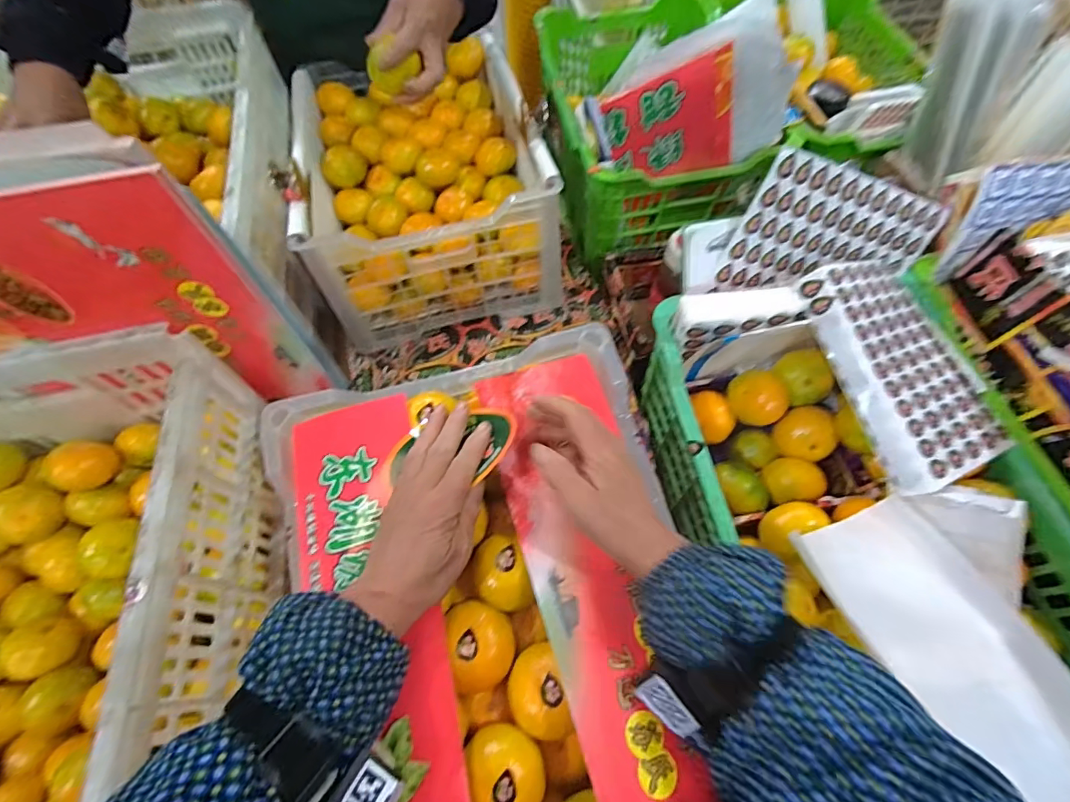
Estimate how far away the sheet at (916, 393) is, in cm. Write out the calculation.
Opposite edges: (851, 262), (959, 480)
Real span ≈ 24.5 cm
Span in the image = sqrt((959 - 851)^2 + (480 - 262)^2) = 243 px
Focal length ≈ 470 px
Distance from the camera = focal length * real span / span in the image = 470 * 24.5 / 243 = 47.4 cm
